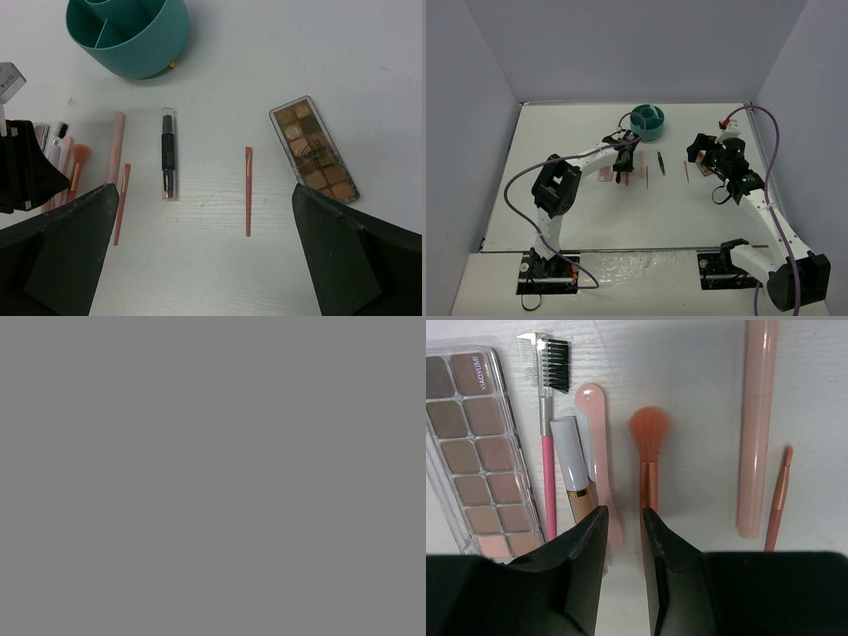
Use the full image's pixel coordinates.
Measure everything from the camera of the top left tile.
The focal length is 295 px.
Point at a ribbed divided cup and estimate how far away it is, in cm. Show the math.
Pixel: (145, 50)
Endpoints: (66, 25), (189, 25)
Apparent span = 189 - 66 = 123 px
Real span ≈ 16.0 cm
Depth = focal length · real span / apparent span = 295 · 16.0 / 123 = 38.4 cm
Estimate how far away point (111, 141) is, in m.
0.415
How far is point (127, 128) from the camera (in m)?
0.416
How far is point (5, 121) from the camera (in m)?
0.291
